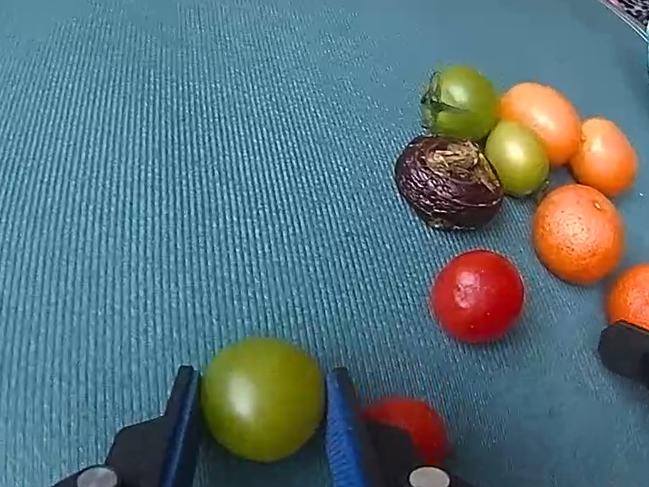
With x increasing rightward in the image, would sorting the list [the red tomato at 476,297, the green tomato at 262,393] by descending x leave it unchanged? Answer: yes
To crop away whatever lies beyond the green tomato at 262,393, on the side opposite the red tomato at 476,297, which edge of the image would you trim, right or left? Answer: left
